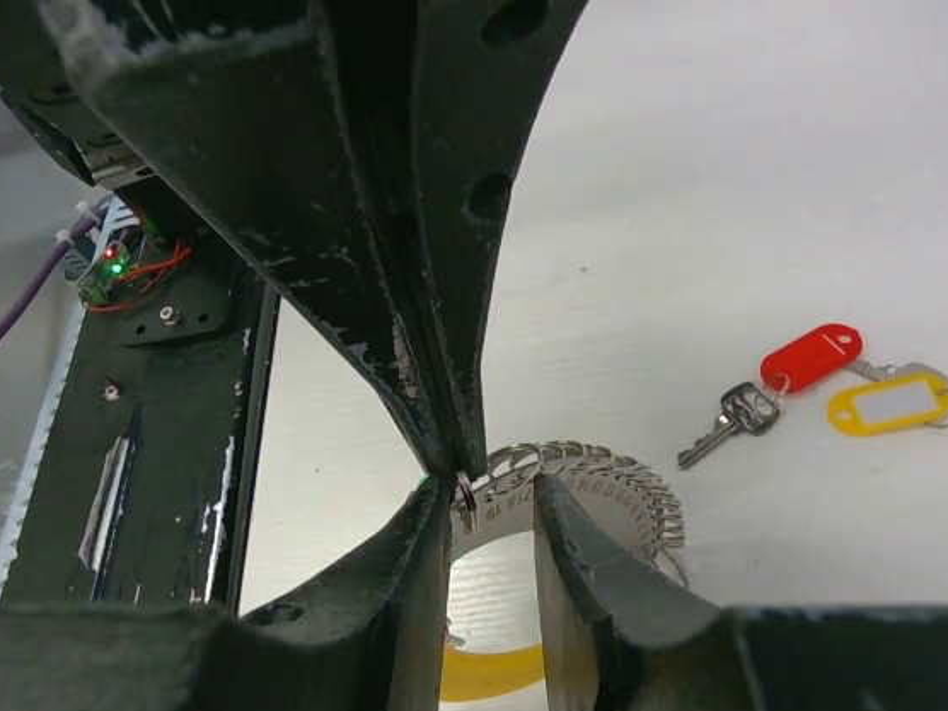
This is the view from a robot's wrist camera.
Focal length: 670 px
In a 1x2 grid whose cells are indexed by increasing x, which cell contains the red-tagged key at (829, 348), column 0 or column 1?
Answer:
column 1
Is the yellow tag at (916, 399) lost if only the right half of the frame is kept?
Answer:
no
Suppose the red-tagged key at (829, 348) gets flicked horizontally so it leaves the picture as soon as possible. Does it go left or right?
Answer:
right
